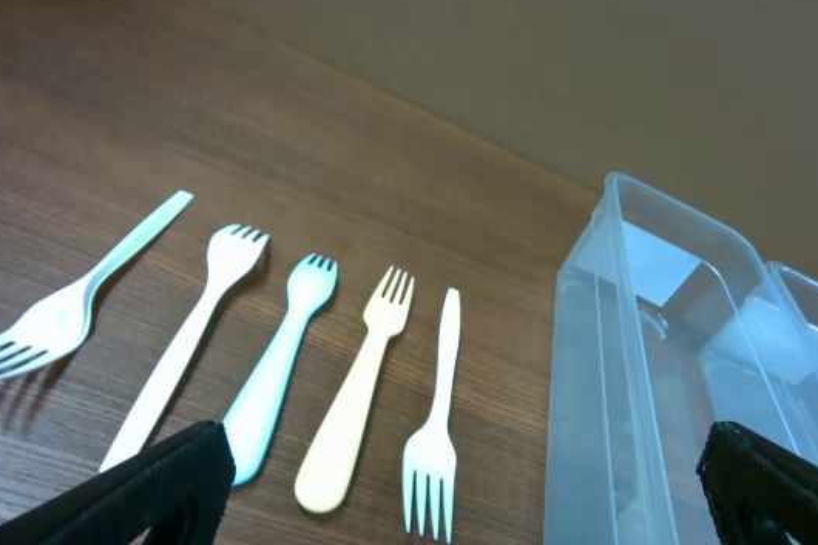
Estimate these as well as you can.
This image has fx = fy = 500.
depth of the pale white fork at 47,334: 215 mm
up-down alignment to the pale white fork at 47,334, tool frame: down: 48 mm
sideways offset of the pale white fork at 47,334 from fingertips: left: 183 mm
